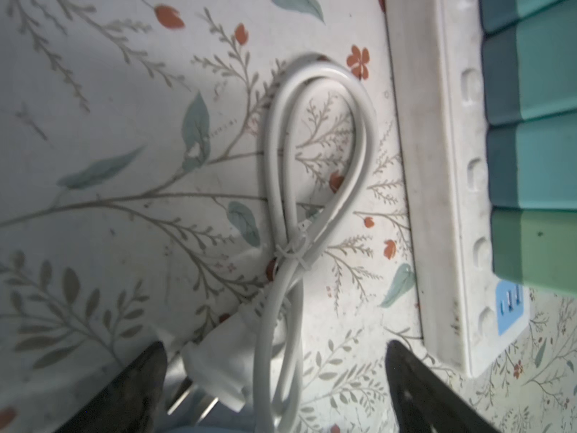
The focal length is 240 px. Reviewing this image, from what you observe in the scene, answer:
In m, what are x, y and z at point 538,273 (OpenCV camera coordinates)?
(0.129, 0.028, 0.134)

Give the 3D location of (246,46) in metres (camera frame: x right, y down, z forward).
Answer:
(-0.018, -0.067, 0.102)

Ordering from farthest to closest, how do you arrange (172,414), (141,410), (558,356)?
(558,356) > (172,414) > (141,410)

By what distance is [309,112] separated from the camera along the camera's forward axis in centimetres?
12.0

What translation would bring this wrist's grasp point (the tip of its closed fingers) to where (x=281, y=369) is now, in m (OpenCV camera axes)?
(0.002, 0.017, 0.021)

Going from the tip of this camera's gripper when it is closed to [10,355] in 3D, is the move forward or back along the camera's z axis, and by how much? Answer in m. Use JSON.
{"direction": "back", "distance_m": 0.020}

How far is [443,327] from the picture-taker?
0.16 meters

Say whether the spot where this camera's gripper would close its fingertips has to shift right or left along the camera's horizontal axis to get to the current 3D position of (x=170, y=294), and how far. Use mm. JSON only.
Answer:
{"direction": "left", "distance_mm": 41}

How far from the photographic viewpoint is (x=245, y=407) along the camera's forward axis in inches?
4.51

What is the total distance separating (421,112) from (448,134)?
0.02 m

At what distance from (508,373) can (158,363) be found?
1.043 feet

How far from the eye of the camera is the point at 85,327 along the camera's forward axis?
0.270 feet

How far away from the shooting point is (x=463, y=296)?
143mm

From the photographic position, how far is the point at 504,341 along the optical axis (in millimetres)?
168

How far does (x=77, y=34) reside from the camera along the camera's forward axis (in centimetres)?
7.6

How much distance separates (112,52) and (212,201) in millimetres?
59

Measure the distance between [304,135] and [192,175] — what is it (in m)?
0.06

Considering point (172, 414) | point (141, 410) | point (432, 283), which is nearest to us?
point (141, 410)

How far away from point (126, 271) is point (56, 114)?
54 millimetres

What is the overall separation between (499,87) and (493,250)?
0.08 metres

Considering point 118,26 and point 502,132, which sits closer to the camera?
point 118,26

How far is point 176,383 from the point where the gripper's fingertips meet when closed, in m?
0.04

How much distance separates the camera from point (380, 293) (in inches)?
6.03

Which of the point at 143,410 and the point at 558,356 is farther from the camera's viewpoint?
the point at 558,356

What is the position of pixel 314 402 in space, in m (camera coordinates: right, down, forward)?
(0.014, 0.095, 0.135)

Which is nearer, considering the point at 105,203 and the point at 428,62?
the point at 105,203

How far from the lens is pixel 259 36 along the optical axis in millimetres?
105
